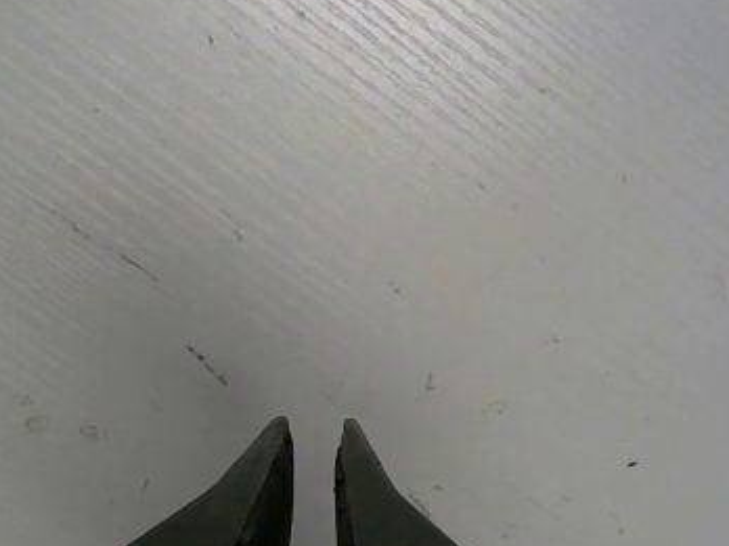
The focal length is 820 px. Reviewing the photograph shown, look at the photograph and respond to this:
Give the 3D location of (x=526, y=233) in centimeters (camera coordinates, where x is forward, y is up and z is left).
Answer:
(23.7, 1.1, -4.6)

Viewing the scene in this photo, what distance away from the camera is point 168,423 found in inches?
9.30

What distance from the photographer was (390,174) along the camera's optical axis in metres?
0.231

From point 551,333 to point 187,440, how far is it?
0.112 metres

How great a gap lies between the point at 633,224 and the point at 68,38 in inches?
6.42

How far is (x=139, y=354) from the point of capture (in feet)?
0.762

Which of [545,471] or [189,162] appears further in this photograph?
[545,471]

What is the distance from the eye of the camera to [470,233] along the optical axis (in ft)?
0.773

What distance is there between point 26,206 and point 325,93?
87 mm

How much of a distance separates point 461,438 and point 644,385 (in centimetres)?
5.8

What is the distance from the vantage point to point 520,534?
0.253 meters

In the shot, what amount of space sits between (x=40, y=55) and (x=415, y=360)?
0.131 metres

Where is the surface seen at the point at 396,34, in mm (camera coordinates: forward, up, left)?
(225, 63, -9)

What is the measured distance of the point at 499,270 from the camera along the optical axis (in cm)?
23.8

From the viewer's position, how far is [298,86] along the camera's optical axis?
0.738 ft

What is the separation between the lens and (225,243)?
0.229m

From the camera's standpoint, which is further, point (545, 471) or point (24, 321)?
point (545, 471)

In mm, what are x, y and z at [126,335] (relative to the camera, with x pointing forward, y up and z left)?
(231, -18, 68)

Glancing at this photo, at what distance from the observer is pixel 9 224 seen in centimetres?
22.3

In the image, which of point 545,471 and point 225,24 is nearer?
point 225,24

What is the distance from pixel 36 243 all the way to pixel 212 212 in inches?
1.93
